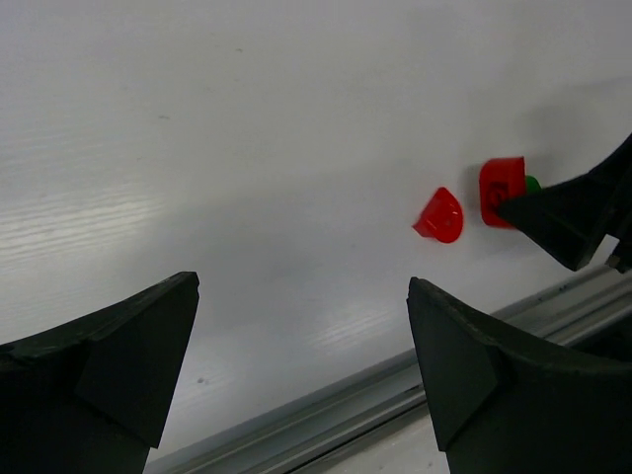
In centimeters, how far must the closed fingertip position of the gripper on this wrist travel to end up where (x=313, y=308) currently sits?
17.5

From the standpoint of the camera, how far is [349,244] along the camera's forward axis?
330 millimetres

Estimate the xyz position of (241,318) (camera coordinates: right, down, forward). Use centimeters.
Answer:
(-5.7, 6.0, 29.8)

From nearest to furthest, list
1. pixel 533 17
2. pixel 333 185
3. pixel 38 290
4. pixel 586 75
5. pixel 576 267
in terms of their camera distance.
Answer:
1. pixel 38 290
2. pixel 576 267
3. pixel 333 185
4. pixel 533 17
5. pixel 586 75

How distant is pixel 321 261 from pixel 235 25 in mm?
194

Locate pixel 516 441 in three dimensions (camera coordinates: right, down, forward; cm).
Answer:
(3.6, 3.6, 6.9)

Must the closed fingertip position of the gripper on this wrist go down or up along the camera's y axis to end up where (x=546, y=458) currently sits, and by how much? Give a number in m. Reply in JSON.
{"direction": "down", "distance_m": 0.020}

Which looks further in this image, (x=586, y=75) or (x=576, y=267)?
(x=586, y=75)

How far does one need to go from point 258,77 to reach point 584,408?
0.979 ft

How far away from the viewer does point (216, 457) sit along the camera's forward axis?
29.7 cm

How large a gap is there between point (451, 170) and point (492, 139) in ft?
0.20

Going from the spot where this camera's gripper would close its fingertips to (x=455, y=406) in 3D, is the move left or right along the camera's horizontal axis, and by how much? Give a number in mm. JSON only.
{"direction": "right", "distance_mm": 41}

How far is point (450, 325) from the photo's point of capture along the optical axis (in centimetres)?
10.0

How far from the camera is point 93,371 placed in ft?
0.27

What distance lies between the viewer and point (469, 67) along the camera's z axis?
37.3 centimetres

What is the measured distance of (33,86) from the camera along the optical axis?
24.4 cm

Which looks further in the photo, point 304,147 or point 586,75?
point 586,75

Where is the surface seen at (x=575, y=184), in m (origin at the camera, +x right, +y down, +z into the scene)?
(0.175, -0.038, 0.259)

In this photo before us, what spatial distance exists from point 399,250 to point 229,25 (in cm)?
22.9

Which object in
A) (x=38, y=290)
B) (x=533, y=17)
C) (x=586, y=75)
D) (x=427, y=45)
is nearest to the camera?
(x=38, y=290)

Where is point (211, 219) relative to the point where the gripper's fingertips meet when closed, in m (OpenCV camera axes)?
(-0.071, -0.032, 0.138)

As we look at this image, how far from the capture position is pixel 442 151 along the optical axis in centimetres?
36.4

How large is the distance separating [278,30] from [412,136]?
14.5 cm

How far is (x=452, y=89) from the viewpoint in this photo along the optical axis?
0.37 meters

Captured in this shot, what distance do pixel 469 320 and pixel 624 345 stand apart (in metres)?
0.47

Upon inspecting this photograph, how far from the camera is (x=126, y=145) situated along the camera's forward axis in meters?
0.27

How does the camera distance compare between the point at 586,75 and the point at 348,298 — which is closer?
the point at 348,298
